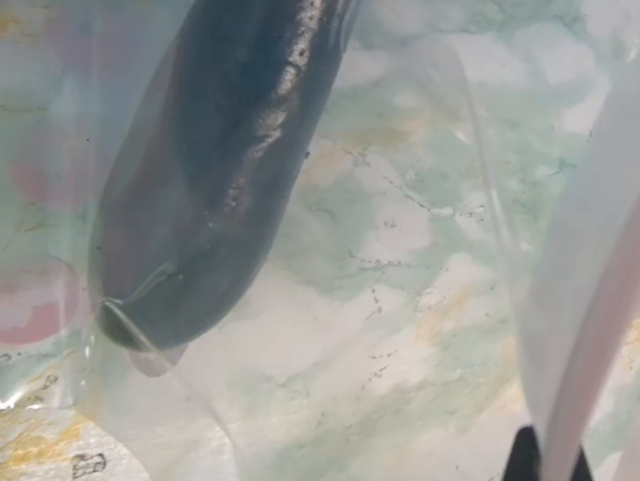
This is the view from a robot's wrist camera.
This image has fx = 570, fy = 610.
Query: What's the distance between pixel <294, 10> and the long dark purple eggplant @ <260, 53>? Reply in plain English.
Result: approx 0.5 inches
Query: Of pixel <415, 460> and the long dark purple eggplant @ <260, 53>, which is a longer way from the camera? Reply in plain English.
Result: Pixel <415, 460> sits farther back.
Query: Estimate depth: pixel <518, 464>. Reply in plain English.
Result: Roughly 3.3 inches from the viewpoint.
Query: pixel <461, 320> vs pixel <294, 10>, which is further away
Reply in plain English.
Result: Looks like pixel <461, 320>.
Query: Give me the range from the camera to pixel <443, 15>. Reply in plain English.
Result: It's roughly 9.4 inches from the lens.
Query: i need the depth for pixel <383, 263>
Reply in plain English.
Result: Close to 10.0 inches.
